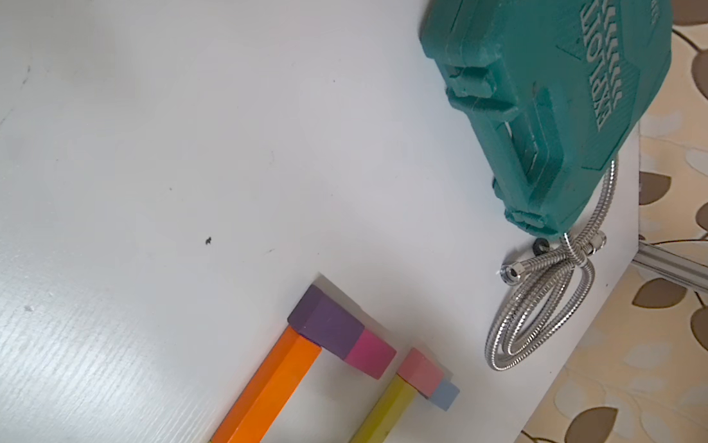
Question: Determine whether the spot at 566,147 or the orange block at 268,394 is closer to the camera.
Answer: the orange block at 268,394

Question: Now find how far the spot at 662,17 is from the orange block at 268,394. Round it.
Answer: 0.40m

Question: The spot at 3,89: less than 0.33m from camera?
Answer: yep

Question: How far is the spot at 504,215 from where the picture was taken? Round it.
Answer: 0.43m

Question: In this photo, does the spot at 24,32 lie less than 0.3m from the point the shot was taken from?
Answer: yep

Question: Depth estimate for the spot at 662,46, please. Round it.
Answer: 0.39m

